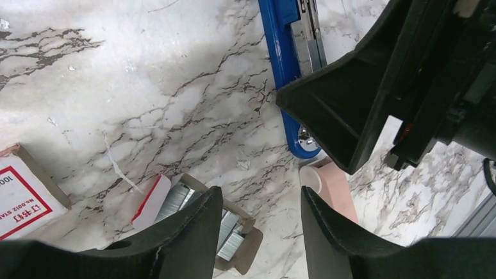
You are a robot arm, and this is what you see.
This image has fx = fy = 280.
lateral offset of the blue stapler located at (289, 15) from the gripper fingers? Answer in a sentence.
Seen from the wrist camera, the blue stapler located at (289, 15) is offset from the fingertips by 19mm to the right.
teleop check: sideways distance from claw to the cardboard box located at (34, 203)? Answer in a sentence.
The horizontal offset in the image from the tool tip to the cardboard box located at (34, 203) is 106mm to the left.
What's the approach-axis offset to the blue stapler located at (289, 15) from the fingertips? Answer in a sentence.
Moving straight along its axis, the tool tip reaches the level of the blue stapler located at (289, 15) after 119mm.
